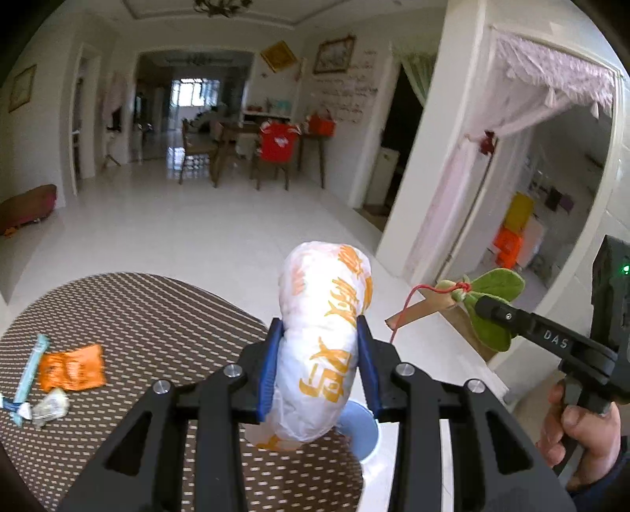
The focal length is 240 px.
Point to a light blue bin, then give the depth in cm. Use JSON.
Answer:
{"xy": [360, 431], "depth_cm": 69.3}

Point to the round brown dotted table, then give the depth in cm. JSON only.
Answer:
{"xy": [150, 315], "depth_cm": 25.4}

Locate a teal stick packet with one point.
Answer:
(32, 370)

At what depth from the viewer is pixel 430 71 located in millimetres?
1577

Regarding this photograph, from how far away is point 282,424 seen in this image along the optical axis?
0.285ft

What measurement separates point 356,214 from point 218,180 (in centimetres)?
182.1

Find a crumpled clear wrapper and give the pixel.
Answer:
[51,406]

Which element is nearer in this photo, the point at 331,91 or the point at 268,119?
the point at 331,91

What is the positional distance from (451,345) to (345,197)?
2237 mm

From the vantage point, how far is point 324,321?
0.330 ft

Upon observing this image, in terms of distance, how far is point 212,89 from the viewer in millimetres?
3600

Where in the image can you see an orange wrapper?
(73, 366)

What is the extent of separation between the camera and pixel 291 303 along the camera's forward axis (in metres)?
0.110

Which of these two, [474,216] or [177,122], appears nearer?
[474,216]

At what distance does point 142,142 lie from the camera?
3.278 m

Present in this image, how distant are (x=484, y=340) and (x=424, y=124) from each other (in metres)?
1.740

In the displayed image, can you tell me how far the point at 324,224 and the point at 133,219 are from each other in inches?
74.22

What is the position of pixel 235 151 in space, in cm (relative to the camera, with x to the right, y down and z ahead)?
(-147.0, -205.4, 392.8)

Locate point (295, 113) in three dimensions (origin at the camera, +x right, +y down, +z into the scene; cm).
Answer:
(-37.5, -271.8, 379.5)

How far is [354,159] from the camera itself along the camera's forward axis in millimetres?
2762

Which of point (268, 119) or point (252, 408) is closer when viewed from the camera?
point (252, 408)

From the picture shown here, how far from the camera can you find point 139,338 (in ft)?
0.734
